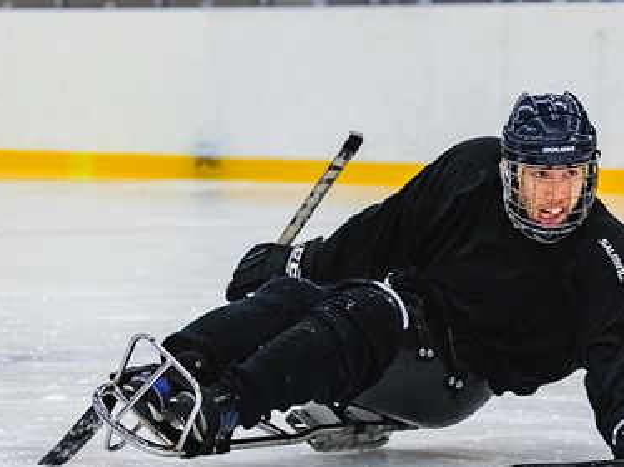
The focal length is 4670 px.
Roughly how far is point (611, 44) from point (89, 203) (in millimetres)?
3161

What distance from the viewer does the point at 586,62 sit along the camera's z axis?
81.5 ft

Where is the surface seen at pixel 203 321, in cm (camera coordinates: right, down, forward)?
(-18, 15, 786)

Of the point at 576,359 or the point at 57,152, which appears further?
the point at 57,152

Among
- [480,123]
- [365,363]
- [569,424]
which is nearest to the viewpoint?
[365,363]

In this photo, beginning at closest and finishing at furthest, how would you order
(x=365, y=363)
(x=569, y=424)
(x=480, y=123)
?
1. (x=365, y=363)
2. (x=569, y=424)
3. (x=480, y=123)

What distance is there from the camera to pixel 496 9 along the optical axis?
1010 inches

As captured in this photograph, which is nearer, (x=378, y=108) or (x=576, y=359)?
(x=576, y=359)

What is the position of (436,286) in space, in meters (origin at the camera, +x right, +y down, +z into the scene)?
(0.22, 0.09, 8.21)

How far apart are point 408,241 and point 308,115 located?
18.7m

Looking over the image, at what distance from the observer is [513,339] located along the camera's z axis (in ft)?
26.9

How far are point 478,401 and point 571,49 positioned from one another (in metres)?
16.7

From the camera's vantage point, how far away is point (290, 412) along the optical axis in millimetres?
8530

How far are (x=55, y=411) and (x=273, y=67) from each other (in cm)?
1783

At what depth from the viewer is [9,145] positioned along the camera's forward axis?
2946cm

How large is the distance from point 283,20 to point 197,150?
3.28ft

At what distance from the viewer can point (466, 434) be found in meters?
9.17

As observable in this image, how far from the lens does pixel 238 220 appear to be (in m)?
20.9

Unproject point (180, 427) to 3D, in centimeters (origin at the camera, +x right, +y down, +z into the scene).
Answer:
(-21, 31, 755)

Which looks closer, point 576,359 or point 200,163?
point 576,359

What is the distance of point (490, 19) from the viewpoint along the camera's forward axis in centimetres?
2568

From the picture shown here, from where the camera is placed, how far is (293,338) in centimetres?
768

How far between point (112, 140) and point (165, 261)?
11.9m
